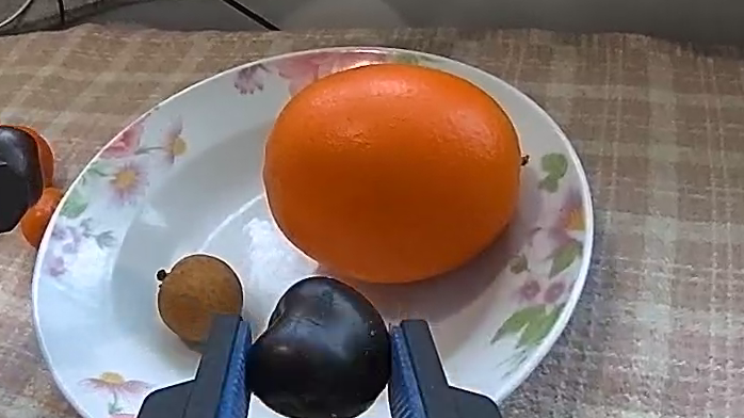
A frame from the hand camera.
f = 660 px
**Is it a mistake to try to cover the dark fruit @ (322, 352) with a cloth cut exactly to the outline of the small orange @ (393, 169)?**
no

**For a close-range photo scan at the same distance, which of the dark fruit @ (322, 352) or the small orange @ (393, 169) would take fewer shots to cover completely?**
the dark fruit

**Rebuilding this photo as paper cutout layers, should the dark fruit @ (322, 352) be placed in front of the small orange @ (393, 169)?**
yes

